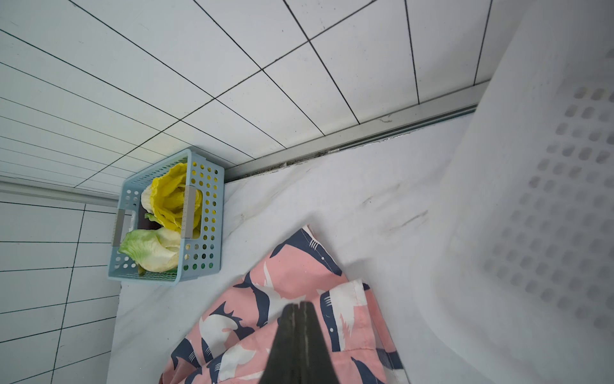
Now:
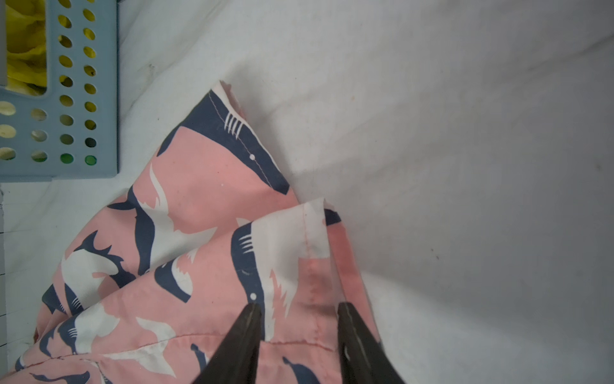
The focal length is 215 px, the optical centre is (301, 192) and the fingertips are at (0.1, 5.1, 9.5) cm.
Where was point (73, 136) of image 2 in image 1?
[206, 254]
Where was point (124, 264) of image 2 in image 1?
[242, 322]
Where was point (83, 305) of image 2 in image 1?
[212, 352]
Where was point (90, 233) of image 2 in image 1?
[221, 303]
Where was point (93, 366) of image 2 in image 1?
out of view
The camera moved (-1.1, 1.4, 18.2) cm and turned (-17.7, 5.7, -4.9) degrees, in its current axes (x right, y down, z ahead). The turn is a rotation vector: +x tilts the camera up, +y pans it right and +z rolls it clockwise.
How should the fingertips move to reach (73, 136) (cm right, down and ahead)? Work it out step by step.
Match in image 1: (206, 254)
Lens distortion: small
With the camera's turn undone = (206, 254) rotated by (17.7, -5.7, 4.9) degrees = (181, 178)
Shift in x = 181 - 73 = 108 px
Pixels from centre = 181 - 301 = -120 px
Depth = (focal length * move right - pixels from centre * move ahead) / shift = (215 * (-1.1) - (-120) * 18.2) / 108 = (-236.5 - (-2184)) / 108 = 1947.5 / 108 = 18.0 cm
Right of the camera ~ -19.1 cm
Down from the camera ~ -4.3 cm
From the fingertips = (right, down, depth) - fingertips = (-19.1, -4.3, 18.0) - (0.1, 5.1, 9.5) = (-19.2, -9.4, 8.5) cm
Between the fingers? no
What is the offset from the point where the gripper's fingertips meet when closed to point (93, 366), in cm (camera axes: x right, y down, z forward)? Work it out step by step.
Match in image 1: out of view, so can't triangulate
Depth by eye ~ 20.0 cm
Right of the camera ~ -19.4 cm
Down from the camera ~ 15.2 cm
From the fingertips = (right, down, depth) - fingertips = (-19.4, 15.2, 20.0) - (0.1, 5.1, 9.5) = (-19.5, 10.1, 10.5) cm
Between the fingers? no
